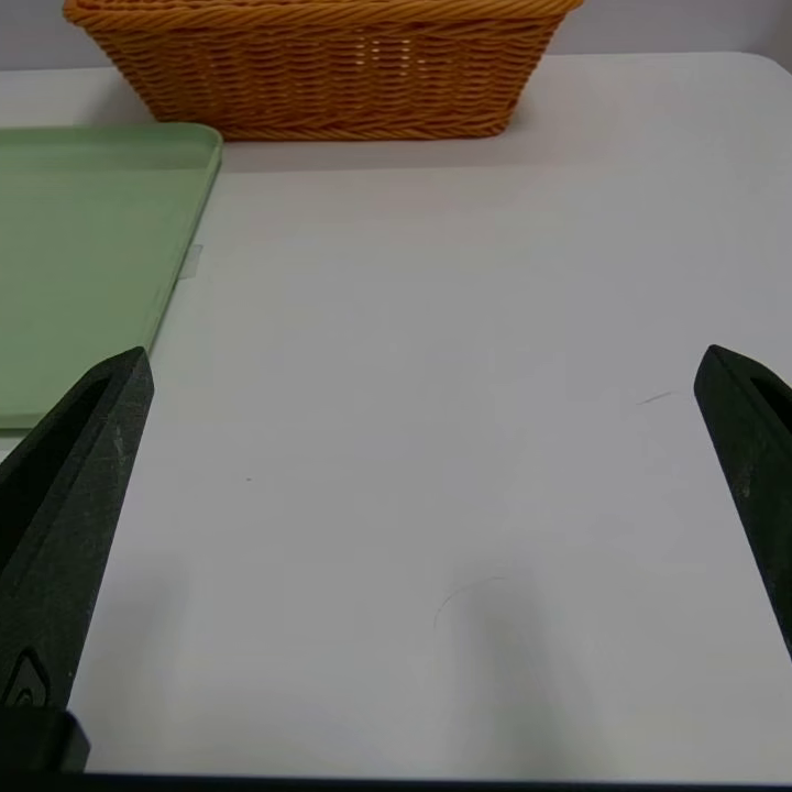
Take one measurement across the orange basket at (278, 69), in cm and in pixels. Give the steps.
True size: about 24.0 cm
Edge pixels: (119, 69), (532, 69)
Size in the image = 532 - 119 = 413 px
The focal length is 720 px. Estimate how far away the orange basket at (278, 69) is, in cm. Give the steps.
Distance = focal length * true size / size in the image = 720 * 24.0 / 413 = 41.8 cm
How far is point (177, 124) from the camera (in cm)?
44.2
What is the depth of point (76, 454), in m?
0.092
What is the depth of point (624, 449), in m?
0.248
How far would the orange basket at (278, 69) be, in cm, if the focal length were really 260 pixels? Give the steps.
Distance = focal length * true size / size in the image = 260 * 24.0 / 413 = 15.1 cm
